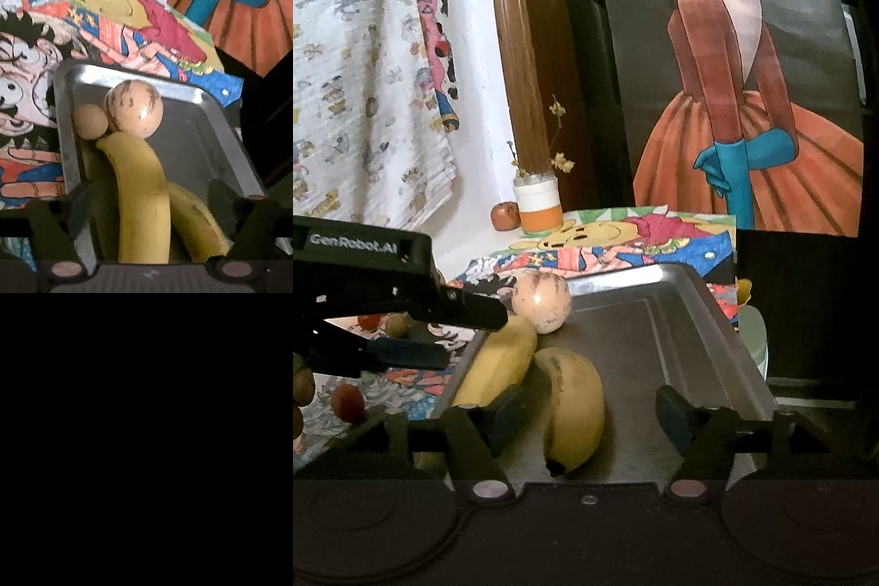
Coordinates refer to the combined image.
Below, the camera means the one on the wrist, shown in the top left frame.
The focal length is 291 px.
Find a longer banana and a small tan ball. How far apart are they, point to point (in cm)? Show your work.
Longer banana: pixel (141, 196), depth ~ 17.6 cm
Small tan ball: pixel (90, 121), depth ~ 22.1 cm
Difference across the image ~ 6.1 cm
Depth difference = 22.1 - 17.6 = 4.5 cm
Distance = sqrt(difference across the image**2 + depth difference**2) = sqrt(6.1**2 + 4.5**2) = 7.6 cm
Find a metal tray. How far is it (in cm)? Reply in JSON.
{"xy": [211, 141], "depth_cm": 31.7}
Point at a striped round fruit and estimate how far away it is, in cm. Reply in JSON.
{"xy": [132, 109], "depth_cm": 22.3}
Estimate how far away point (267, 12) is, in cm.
79.2
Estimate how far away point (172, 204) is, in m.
0.208
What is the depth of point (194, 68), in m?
0.383
